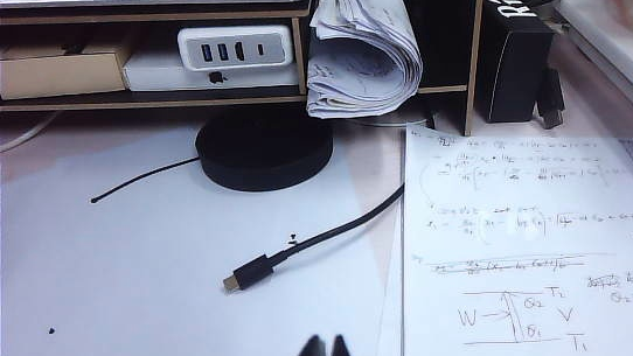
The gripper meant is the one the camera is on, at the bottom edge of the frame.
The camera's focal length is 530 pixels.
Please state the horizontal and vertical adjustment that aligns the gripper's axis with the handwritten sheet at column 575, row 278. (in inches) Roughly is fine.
Right 4 in; down 5 in
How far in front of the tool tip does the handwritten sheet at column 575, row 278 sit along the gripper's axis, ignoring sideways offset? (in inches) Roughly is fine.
6 in
